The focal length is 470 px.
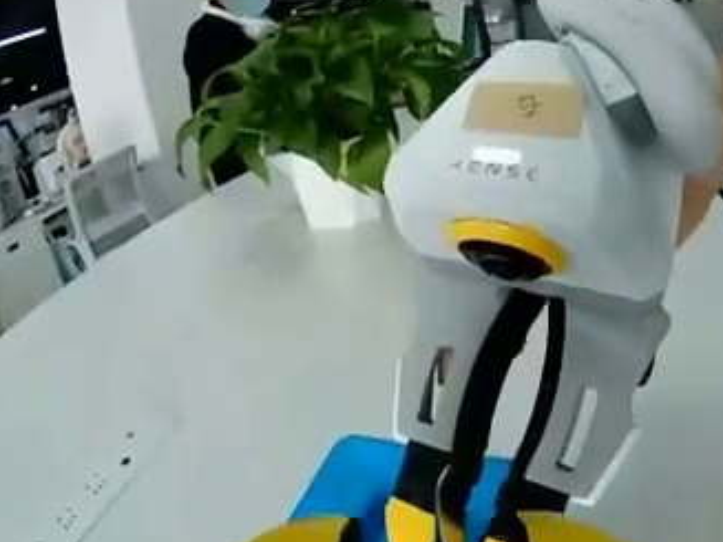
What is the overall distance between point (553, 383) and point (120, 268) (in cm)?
84.7

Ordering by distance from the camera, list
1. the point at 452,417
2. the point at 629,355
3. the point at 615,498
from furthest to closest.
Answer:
1. the point at 615,498
2. the point at 452,417
3. the point at 629,355

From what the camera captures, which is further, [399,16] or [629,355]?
[399,16]

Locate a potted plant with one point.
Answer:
(343,74)

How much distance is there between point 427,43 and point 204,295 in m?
0.436

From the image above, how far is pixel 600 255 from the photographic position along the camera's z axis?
0.091 meters

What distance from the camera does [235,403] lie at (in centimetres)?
37.2

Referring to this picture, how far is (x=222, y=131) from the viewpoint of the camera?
0.550m

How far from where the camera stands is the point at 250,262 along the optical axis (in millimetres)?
649

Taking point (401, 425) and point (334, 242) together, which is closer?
point (401, 425)

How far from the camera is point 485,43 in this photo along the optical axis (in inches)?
69.80

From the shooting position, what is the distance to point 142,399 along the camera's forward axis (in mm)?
407

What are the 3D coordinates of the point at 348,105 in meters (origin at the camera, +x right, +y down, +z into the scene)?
(-0.020, -0.198, 0.534)

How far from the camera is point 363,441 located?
234mm

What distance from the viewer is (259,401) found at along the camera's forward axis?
36.8 centimetres

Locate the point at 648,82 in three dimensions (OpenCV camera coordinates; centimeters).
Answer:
(5.6, -4.0, 7.6)

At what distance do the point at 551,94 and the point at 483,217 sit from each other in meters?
0.030

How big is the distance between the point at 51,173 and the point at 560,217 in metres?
3.527
